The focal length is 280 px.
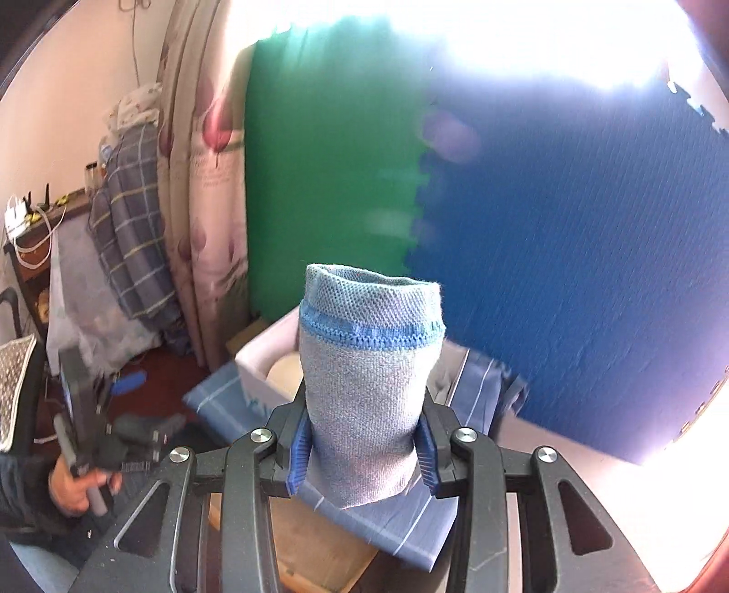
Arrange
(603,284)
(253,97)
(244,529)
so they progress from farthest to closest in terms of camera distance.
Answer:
(253,97) → (603,284) → (244,529)

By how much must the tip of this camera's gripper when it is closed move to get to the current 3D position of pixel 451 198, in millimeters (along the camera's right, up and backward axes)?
(174, 258, -380)

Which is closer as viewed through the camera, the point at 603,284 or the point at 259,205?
the point at 603,284

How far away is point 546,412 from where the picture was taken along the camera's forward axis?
0.585 meters

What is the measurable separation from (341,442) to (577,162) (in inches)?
20.99

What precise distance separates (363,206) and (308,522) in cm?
71.0

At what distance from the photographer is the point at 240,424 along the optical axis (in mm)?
399

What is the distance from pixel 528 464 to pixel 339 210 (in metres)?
0.676

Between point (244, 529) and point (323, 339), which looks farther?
point (323, 339)

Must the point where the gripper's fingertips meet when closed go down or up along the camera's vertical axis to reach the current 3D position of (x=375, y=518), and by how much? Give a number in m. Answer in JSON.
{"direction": "down", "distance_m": 0.248}

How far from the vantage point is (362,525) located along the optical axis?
0.984 ft

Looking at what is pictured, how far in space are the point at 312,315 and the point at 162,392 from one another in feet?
3.982

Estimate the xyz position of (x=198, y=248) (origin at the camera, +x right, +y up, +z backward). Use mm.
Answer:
(-435, 163, -640)

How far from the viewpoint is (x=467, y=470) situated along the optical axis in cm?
6.7

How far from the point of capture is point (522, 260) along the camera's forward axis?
49.0cm

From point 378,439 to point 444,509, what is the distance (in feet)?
1.194

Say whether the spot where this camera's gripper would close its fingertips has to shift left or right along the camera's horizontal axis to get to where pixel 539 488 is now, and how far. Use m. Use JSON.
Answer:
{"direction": "right", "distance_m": 0.045}

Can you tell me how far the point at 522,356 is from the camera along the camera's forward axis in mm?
575

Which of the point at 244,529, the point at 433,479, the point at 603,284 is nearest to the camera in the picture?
the point at 244,529

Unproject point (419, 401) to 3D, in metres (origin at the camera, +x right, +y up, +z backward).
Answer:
(0.018, -0.030, -0.087)

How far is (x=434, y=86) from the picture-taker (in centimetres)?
38.8

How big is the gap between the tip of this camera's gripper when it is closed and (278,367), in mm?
362

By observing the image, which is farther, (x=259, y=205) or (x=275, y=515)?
(x=259, y=205)

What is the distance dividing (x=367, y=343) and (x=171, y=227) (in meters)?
0.939

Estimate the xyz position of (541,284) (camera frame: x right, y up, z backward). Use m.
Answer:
(0.361, 0.053, -0.487)

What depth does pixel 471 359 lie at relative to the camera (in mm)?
602

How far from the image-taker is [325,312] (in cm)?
7.5
